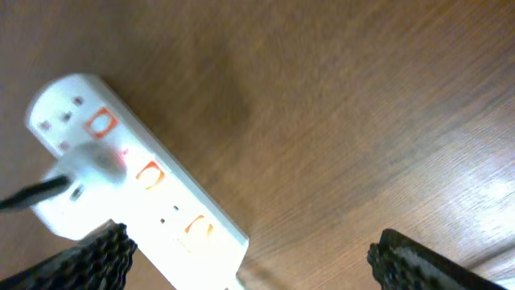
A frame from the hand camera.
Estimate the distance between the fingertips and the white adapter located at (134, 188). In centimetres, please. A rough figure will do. 14
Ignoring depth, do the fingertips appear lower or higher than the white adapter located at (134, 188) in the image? lower
